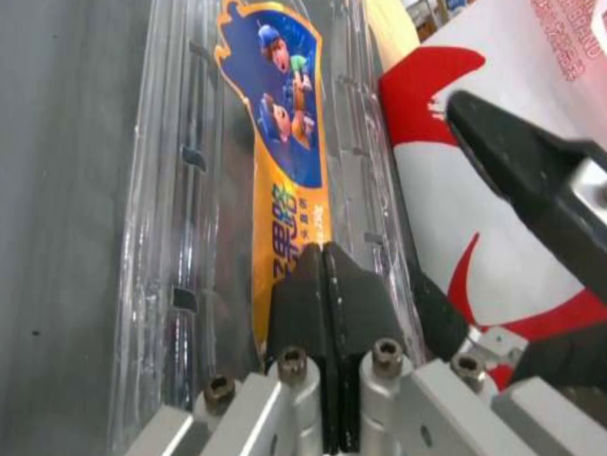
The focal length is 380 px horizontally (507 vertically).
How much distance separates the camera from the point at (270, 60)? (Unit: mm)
162 mm.

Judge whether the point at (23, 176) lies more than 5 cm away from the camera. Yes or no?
Yes.

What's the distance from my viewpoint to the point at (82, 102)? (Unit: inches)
4.8 in.

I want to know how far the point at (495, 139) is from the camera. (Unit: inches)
4.2 in.

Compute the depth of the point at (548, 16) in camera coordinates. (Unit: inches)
11.6 in.

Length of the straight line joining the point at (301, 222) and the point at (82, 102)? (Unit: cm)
8.2 cm.

